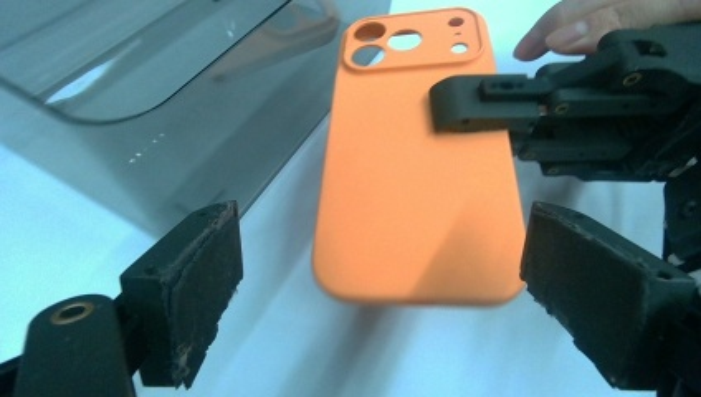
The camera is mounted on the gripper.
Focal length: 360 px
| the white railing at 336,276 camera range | white railing not found |
| can see the case | true |
